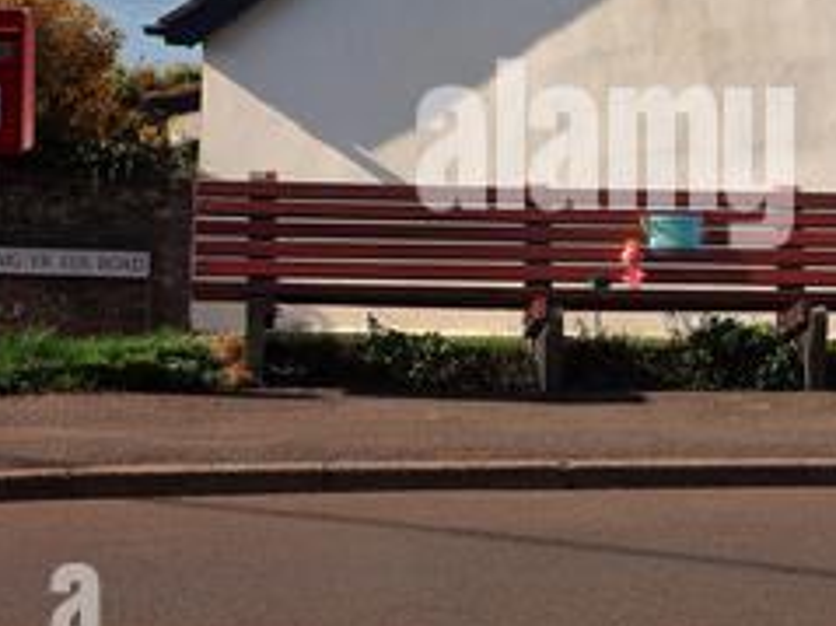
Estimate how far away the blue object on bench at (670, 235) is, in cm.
1339.1
